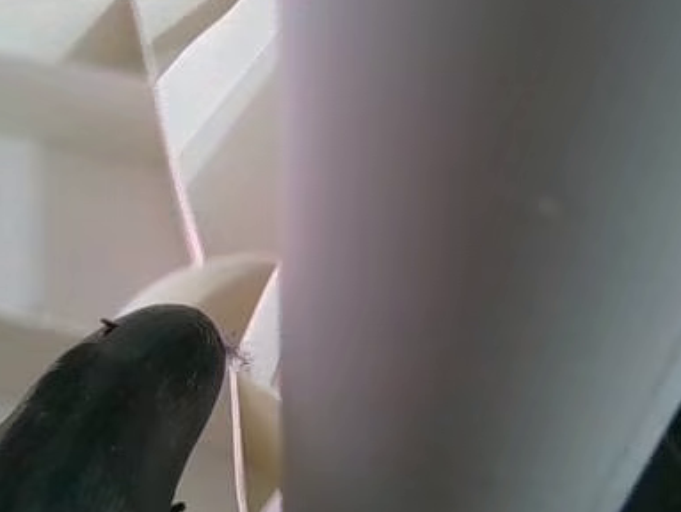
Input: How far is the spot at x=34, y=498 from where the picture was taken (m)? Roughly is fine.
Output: 0.06 metres, roughly.
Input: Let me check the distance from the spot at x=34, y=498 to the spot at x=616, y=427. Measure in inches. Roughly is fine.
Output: I get 2 inches.
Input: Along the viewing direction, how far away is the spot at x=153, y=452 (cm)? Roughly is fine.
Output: About 7 centimetres.
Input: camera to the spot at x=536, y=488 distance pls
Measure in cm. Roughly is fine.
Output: The camera is 6 centimetres from the spot at x=536, y=488.
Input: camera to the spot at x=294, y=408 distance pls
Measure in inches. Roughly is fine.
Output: The spot at x=294, y=408 sits about 3 inches away.
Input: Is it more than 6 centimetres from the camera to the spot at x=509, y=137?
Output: No
